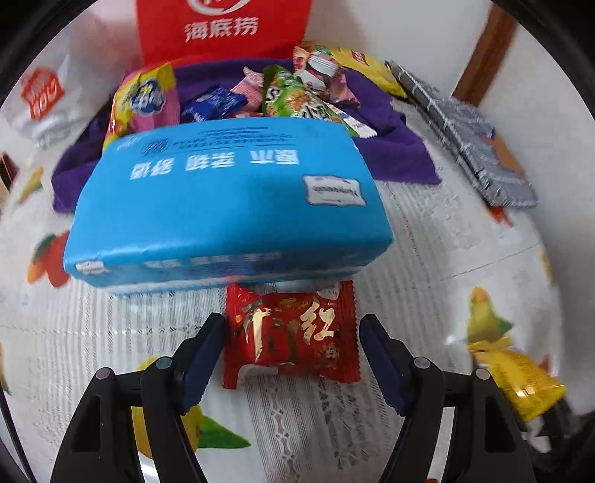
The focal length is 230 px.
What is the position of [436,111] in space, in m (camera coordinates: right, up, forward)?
(0.201, 0.207, 0.224)

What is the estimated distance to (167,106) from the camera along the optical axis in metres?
0.144

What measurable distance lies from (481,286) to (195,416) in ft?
0.782

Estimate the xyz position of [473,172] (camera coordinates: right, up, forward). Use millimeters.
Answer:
(226, 107, 205)

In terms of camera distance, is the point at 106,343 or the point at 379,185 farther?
the point at 379,185

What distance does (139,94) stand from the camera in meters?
0.120

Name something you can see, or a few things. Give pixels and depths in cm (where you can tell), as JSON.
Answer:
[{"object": "red snack packet", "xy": [292, 334], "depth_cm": 10.3}, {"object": "blue tissue pack", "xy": [231, 201], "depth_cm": 8.3}, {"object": "yellow packet", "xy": [521, 379]}, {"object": "fruit-print tablecloth", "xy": [446, 260], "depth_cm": 15.9}, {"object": "purple cloth", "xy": [391, 149], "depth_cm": 15.6}]

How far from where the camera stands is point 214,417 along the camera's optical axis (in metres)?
0.095

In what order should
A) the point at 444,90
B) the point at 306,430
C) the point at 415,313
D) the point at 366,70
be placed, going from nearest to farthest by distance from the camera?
the point at 306,430, the point at 415,313, the point at 366,70, the point at 444,90

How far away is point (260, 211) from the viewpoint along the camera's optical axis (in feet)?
0.275

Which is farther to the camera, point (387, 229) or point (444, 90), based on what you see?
point (444, 90)

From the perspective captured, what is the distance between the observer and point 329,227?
87 millimetres

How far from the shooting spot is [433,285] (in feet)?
0.484

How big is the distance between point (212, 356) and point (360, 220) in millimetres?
87

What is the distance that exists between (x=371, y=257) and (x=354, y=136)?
0.107 meters

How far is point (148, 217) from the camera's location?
76mm

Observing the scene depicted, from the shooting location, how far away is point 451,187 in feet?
0.662

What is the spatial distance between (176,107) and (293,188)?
16.6 centimetres
